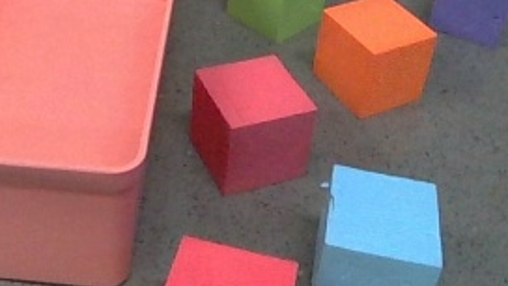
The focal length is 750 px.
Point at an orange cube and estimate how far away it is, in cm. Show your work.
Pixel: (376, 49)
Endpoints: (328, 7), (417, 96)
Size in the image = √((417 − 328)² + (96 − 7)²) = 126 px
Real size ≈ 9.6 cm
Distance = focal length × real size ÷ size in the image = 750 × 9.6 ÷ 126 = 57.1 cm
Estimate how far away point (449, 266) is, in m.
0.447
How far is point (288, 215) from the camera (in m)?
0.475
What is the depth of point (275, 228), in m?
0.465
